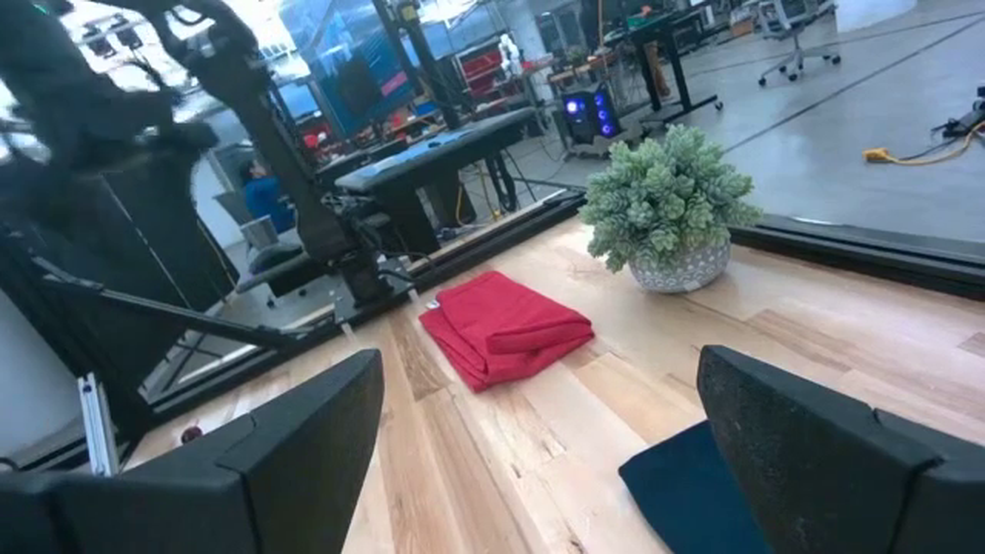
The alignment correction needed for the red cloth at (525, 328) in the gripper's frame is 1.9 centimetres to the right and 15.2 centimetres down.
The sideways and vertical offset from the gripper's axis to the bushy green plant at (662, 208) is 12.5 centimetres to the right and 3.2 centimetres down.
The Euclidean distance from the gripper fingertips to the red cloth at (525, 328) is 36.1 centimetres.
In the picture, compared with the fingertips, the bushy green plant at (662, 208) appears higher.
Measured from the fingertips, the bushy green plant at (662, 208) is 32.7 centimetres away.
